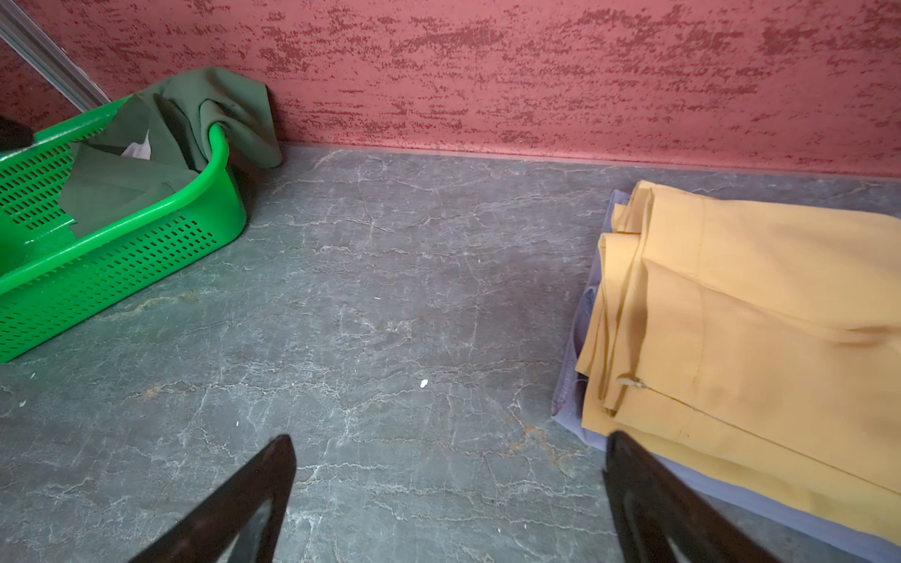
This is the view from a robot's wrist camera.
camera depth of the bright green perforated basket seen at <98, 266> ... 32.1 cm
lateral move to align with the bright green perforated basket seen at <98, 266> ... 35.6 cm left
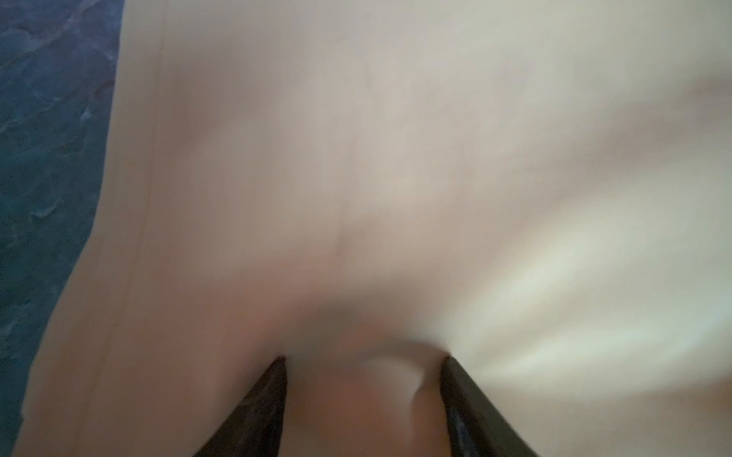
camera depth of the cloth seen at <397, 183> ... 10.6 cm
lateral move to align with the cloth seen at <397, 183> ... 1.4 cm right
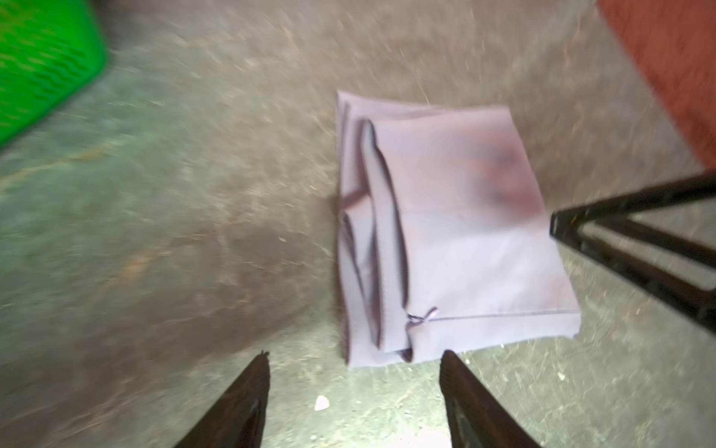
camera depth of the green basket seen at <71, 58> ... 19.5 cm
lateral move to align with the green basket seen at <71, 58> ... 22.1 cm left
